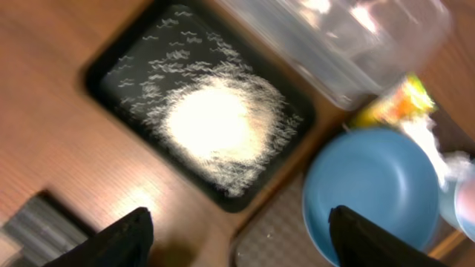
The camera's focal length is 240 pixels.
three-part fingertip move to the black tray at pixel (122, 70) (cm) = left by 15.9; up by 0.6; forward by 25.9
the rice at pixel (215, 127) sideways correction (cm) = left by 3.4
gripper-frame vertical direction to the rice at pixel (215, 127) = down
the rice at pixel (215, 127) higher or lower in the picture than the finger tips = higher
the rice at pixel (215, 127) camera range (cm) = 34.3
